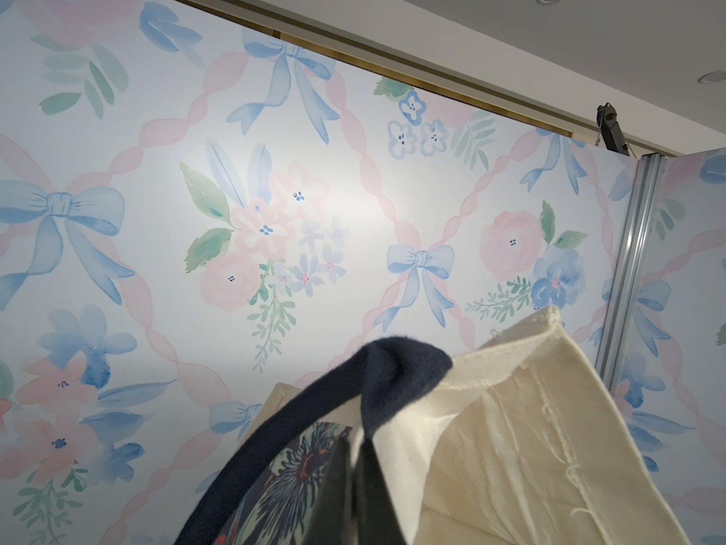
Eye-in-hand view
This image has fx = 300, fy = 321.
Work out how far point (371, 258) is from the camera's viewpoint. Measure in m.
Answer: about 0.549 m
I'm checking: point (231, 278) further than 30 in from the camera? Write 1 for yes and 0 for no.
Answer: 0
